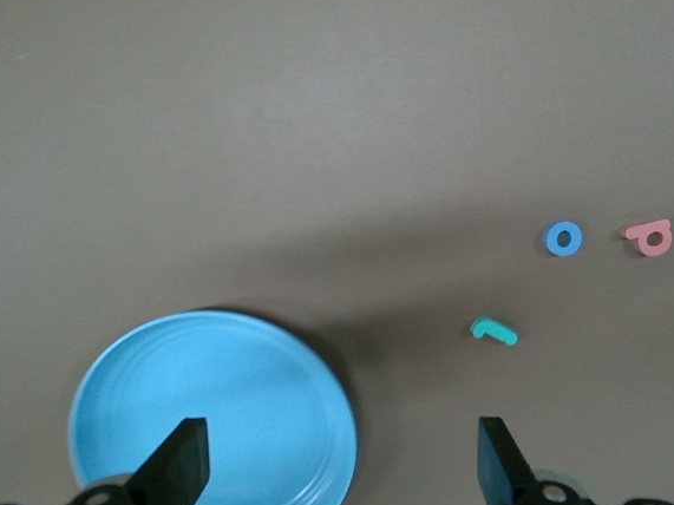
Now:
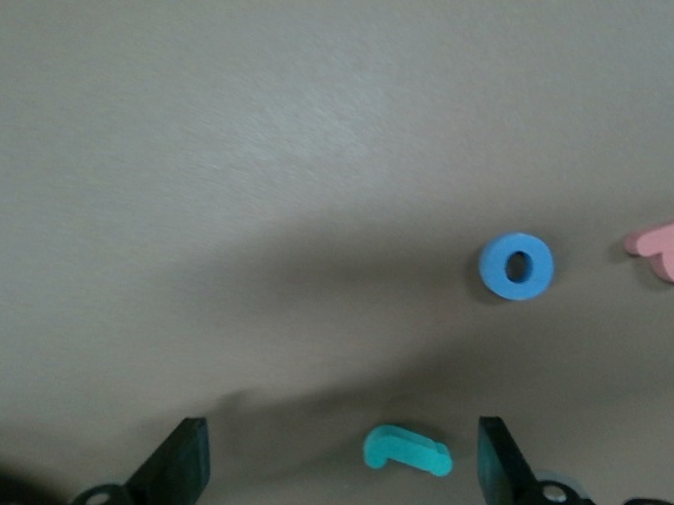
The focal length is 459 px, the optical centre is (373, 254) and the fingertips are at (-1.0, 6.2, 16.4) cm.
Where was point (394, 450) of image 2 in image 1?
[488, 328]
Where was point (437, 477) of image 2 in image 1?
[509, 345]
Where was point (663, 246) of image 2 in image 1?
[639, 234]
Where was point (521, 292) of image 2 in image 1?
[564, 251]
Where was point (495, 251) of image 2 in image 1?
[552, 230]
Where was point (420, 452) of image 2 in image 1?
[501, 331]
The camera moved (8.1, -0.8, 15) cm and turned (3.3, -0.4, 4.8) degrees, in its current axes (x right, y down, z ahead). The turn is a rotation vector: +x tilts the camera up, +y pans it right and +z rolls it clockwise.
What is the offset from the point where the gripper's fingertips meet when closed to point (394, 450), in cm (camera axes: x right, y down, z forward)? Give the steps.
Match in image 1: (488, 328)
Lens distortion: small
Corrected for the turn = (488, 328) rotated by (-3.3, 0.4, -4.8) degrees = (500, 345)
Parallax in x = 500 - 394 = 106 px
Pixels from centre = 500 - 373 = 127 px
Depth = (focal length * move right - pixels from centre * move ahead) / parallax = (459 * 8.1 - 127 * 15) / 106 = (3717.9 - 1905) / 106 = 1812.9 / 106 = 17.1 cm
Right of the camera = (x - centre x) * depth / focal length = (394 - 373) * 17.1 / 459 = 0.8 cm
Down from the camera = (y - centre y) * depth / focal length = (450 - 254) * 17.1 / 459 = 7.3 cm
From the fingertips = (right, down, depth) - fingertips = (0.8, 7.3, 17.1) - (-1.0, 6.2, 16.4) = (1.8, 1.1, 0.7) cm
Would the fingertips close on that exact spot? maybe
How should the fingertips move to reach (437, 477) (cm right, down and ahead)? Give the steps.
Match in image 1: (509, 345)
Lens distortion: small
Corrected for the turn = (509, 345) rotated by (-3.3, 0.4, -4.8) degrees = (523, 361)
Parallax in y = 361 - 477 = -116 px
Pixels from centre = 361 - 254 = 107 px
Depth = (focal length * move down - pixels from centre * move ahead) / parallax = (459 * (-0.8) - 107 * 15) / (-116) = (-367.2 - 1605) / (-116) = -1972.2 / (-116) = 17.0 cm
Right of the camera = (x - centre x) * depth / focal length = (437 - 373) * 17.0 / 459 = 2.4 cm
Down from the camera = (y - centre y) * depth / focal length = (477 - 254) * 17.0 / 459 = 8.3 cm
From the fingertips = (right, down, depth) - fingertips = (2.4, 8.3, 17.0) - (-1.0, 6.2, 16.4) = (3.4, 2.1, 0.6) cm
Would the fingertips close on that exact spot? no
